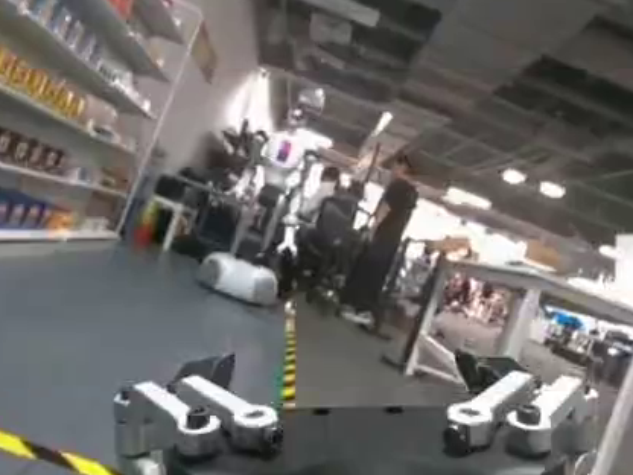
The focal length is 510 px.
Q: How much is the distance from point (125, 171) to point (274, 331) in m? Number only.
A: 2.04
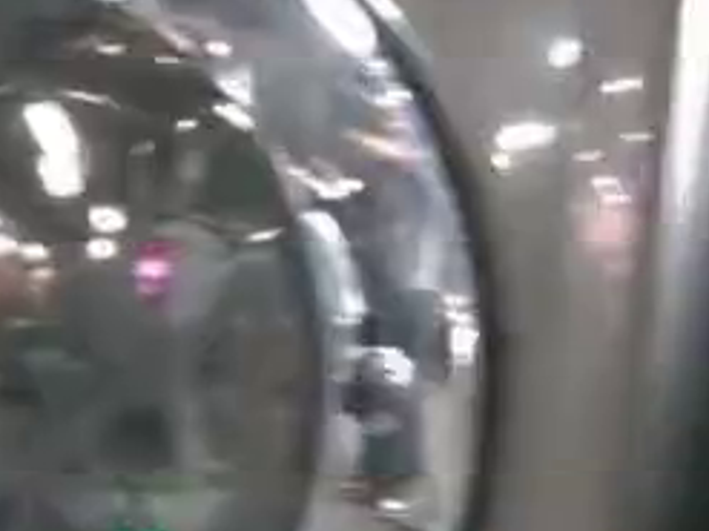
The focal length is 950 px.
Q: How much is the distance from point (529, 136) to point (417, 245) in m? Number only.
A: 0.07
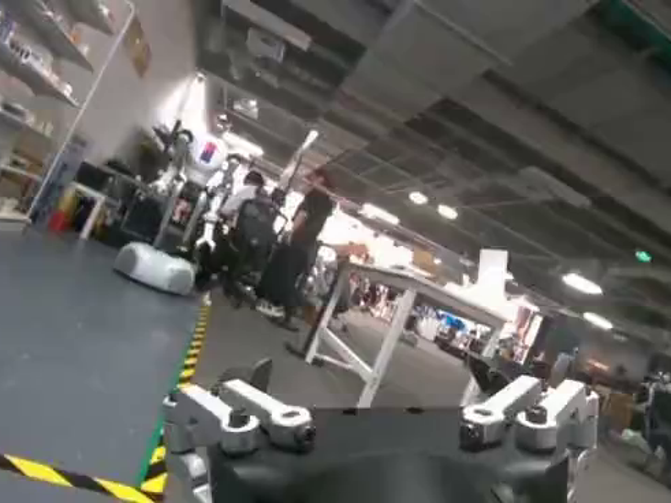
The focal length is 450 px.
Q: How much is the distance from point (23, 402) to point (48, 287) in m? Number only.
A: 1.50
